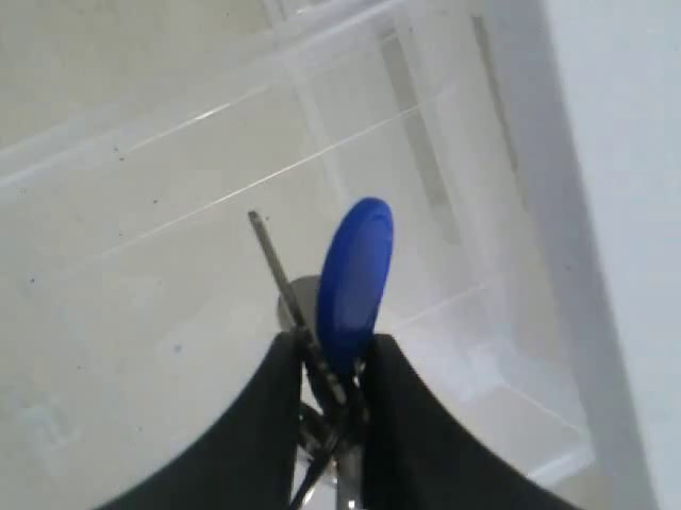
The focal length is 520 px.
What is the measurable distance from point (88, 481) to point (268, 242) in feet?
0.567

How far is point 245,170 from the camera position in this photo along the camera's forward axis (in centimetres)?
31.3

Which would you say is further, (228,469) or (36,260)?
(36,260)

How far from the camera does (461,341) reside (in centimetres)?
38.1

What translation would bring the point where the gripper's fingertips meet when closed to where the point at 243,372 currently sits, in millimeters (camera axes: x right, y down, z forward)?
(-60, 56, 210)

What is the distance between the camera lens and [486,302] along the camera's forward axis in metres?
0.383

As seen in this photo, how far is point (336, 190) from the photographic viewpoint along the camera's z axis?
0.332 m

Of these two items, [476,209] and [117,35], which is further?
[476,209]

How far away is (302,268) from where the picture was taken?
0.334 m

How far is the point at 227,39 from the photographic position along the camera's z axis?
299 mm

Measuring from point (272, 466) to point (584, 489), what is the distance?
0.464 m

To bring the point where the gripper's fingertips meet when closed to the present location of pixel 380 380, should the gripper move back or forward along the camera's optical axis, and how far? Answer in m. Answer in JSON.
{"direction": "back", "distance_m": 0.025}

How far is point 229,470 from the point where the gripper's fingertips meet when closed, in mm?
55

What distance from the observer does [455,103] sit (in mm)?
350

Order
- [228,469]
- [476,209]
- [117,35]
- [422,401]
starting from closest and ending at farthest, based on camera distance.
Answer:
[228,469]
[422,401]
[117,35]
[476,209]

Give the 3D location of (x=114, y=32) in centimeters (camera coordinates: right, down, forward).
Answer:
(-11.9, -10.7, 28.1)

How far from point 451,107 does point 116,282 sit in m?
0.235

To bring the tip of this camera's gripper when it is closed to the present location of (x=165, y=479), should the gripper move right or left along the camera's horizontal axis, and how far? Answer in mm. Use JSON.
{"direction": "left", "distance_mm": 21}

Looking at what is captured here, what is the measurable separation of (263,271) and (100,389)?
11.3cm

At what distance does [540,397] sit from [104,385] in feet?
1.027

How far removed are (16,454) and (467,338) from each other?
290mm

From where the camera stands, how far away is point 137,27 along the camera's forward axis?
0.284 meters

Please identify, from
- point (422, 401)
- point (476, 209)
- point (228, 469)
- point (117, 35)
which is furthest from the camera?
point (476, 209)

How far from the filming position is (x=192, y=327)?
316mm

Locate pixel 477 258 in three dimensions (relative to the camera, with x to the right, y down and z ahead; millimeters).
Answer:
(99, 18, 375)

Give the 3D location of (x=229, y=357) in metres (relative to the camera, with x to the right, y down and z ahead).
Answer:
(-0.068, 0.077, 0.326)

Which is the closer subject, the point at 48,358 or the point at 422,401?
the point at 422,401
